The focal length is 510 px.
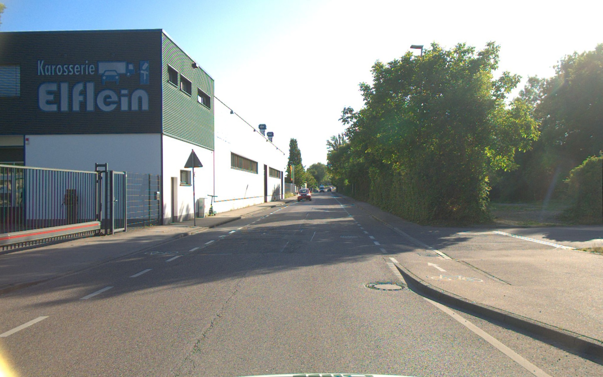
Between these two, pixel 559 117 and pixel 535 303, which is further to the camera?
pixel 559 117

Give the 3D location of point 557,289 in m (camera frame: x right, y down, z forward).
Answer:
(3.83, 1.52, 7.75)

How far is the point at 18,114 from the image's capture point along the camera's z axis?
22417mm

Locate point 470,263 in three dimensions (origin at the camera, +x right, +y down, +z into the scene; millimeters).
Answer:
(3531, 1603, 10890)

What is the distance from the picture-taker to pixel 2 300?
25.3 feet

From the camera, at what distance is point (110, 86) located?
73.5ft

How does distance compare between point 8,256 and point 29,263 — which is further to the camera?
point 8,256

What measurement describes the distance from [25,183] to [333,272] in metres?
18.4

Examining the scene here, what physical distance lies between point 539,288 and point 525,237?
33.3ft

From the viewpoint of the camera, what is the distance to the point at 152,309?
670 centimetres

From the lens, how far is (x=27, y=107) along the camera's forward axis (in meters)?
21.9

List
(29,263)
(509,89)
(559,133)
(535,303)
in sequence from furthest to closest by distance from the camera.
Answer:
(559,133), (509,89), (29,263), (535,303)

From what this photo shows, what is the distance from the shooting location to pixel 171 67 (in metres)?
23.5

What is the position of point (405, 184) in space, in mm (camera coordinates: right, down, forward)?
(5626, -56, 28760)

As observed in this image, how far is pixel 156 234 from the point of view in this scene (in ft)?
60.0

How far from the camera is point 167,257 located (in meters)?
12.4

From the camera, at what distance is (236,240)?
53.3 feet

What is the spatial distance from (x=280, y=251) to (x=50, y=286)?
18.7ft

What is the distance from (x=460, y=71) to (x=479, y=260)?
15.3 meters

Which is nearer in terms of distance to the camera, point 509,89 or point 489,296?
point 489,296

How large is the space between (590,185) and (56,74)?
76.8 feet

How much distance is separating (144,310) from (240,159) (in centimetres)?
3668

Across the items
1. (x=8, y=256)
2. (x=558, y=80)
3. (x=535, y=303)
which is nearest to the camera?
(x=535, y=303)
